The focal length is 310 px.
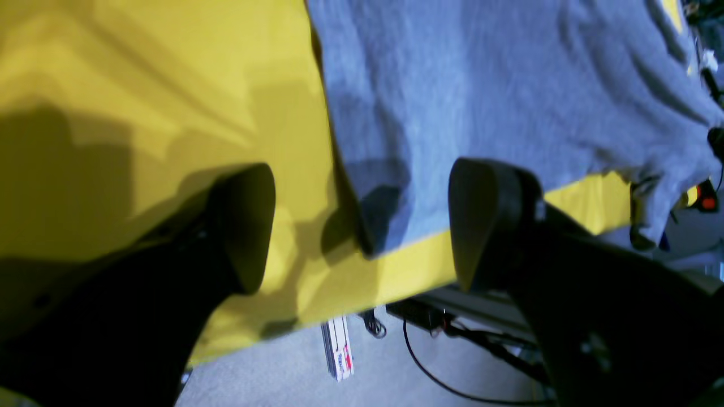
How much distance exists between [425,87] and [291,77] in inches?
2.92

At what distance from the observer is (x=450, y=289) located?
47.2 centimetres

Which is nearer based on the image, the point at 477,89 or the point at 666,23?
the point at 477,89

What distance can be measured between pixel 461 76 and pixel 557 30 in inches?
5.17

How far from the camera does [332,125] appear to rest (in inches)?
5.40

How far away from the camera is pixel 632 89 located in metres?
0.302

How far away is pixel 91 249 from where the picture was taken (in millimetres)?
96

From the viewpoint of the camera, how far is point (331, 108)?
0.446 feet

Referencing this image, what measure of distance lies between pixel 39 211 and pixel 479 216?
0.416 ft

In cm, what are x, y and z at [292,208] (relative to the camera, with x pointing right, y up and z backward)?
(-3.2, -0.1, -12.9)

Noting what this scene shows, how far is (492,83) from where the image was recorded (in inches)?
7.88

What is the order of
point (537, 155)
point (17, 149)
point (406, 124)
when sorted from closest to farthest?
point (17, 149)
point (406, 124)
point (537, 155)

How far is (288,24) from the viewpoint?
0.406 feet

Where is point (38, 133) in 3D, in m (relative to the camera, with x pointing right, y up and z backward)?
(-0.097, 0.022, -0.088)

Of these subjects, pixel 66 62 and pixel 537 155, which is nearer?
pixel 66 62

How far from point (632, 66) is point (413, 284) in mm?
322

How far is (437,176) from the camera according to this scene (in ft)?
0.552

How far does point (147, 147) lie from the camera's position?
0.334 feet

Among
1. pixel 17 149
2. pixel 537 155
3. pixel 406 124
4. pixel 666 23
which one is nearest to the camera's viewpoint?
pixel 17 149

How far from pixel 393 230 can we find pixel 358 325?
86.8cm

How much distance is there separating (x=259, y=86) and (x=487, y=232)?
0.099 m

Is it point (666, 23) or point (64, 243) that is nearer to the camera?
point (64, 243)

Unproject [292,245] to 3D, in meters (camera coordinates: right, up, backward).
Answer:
(-0.032, -0.016, -0.130)
